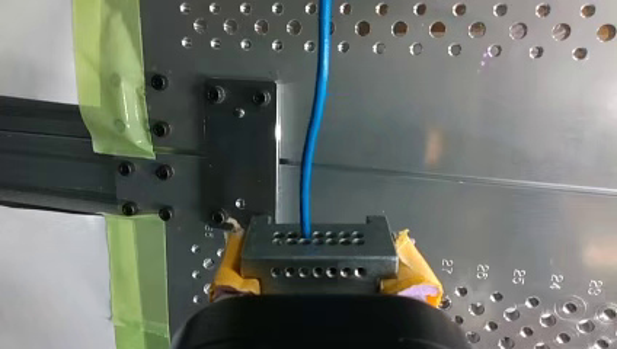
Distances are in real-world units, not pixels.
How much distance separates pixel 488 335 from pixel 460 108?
0.459 feet

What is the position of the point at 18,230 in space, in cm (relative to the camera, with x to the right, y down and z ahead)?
(-23.7, 3.5, 35.6)

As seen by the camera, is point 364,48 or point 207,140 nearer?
point 364,48

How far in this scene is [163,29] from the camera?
0.277 m

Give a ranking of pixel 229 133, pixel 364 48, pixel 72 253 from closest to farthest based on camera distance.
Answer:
pixel 364 48
pixel 229 133
pixel 72 253

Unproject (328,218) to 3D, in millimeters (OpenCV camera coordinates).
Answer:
(11, 21, 280)

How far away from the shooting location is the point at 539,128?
0.766ft

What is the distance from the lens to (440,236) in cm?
26.3

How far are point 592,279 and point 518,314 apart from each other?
45 mm

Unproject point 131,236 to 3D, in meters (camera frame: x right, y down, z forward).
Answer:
(-0.132, 0.037, 0.325)

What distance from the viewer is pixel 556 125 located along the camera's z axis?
23.1 cm

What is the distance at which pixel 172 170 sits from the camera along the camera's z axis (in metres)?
0.301

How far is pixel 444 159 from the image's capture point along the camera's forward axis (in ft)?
0.823

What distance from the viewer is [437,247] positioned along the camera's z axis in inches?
10.44

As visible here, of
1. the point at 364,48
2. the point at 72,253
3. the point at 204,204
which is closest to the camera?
the point at 364,48

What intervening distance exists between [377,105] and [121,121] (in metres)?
0.172

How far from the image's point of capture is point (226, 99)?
27.3 centimetres

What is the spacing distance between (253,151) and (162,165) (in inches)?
2.80

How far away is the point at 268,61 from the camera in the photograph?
0.264 metres

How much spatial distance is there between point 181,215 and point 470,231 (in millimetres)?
192

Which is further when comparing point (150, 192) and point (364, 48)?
point (150, 192)

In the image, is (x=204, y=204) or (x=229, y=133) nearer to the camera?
(x=229, y=133)

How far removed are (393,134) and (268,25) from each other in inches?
3.84
